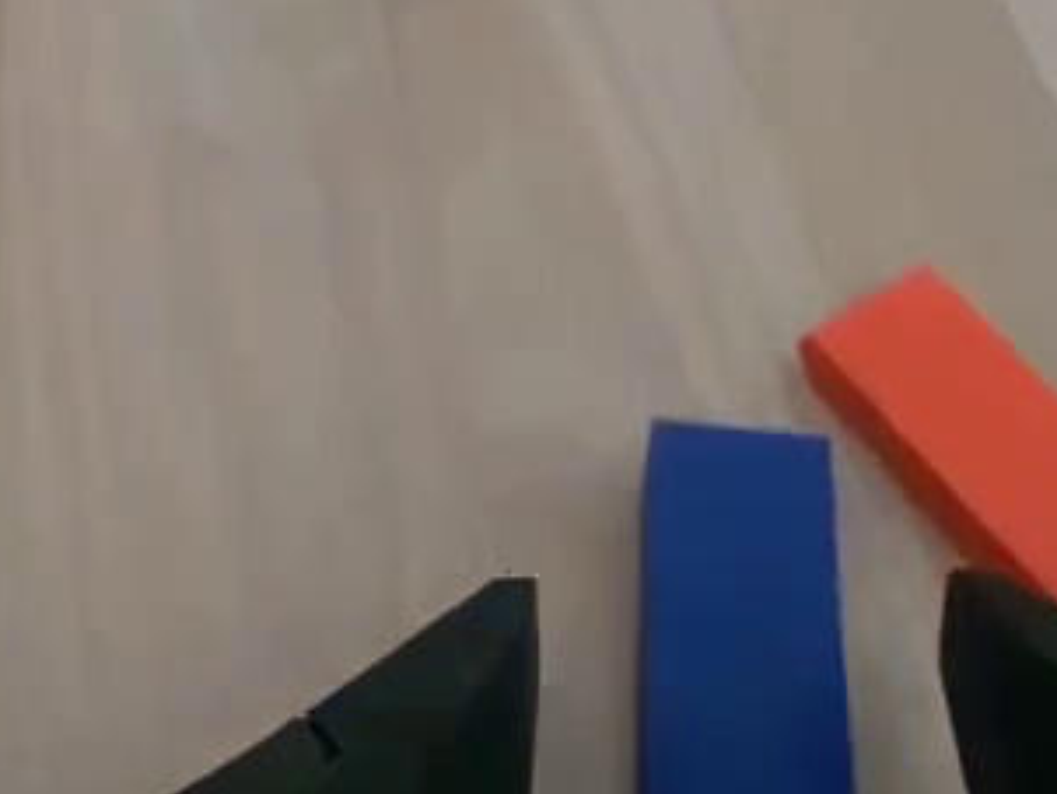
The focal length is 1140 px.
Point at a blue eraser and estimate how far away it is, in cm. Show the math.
Location: (747, 662)
Edges: (638, 678), (845, 678)
Apparent size = 845 - 638 = 207 px
True size ~ 2.1 cm
Distance from the camera = focal length * true size / apparent size = 1140 * 2.1 / 207 = 11.6 cm
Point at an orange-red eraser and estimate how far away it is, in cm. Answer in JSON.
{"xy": [992, 473], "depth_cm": 12.5}
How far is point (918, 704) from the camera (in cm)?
11.8
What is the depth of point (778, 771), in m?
0.107
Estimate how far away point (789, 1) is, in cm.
16.5
